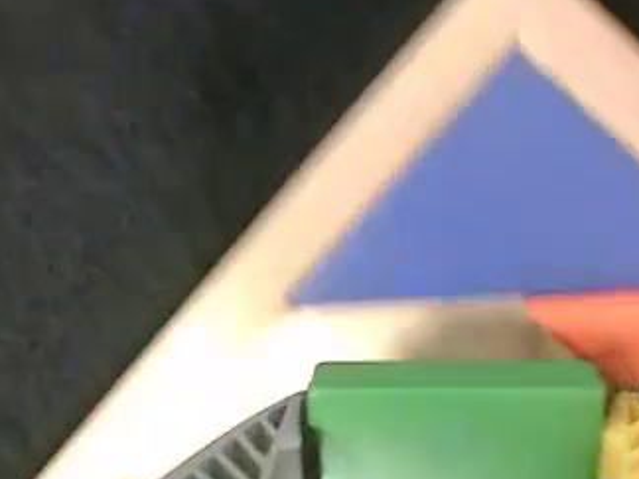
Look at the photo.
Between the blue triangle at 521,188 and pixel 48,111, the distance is 6.4cm.
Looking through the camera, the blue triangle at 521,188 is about 12.0cm away.
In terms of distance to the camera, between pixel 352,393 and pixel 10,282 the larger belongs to pixel 10,282.
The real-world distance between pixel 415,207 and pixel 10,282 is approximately 5.9cm.
